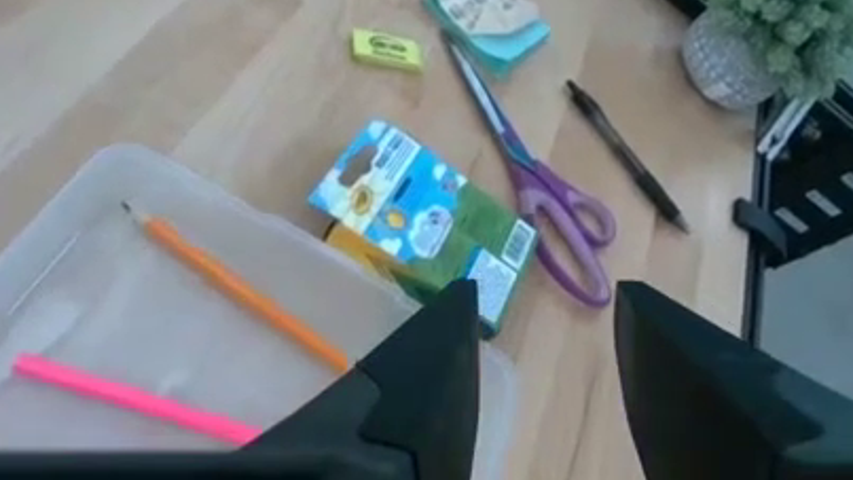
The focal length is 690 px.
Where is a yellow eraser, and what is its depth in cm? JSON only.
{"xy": [382, 49], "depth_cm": 42.3}
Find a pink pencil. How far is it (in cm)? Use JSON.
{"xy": [32, 366], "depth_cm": 25.4}
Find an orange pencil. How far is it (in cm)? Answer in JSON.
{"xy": [159, 231], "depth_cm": 30.3}
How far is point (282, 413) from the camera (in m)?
0.30
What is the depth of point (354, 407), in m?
0.07
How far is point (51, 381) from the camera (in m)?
0.26
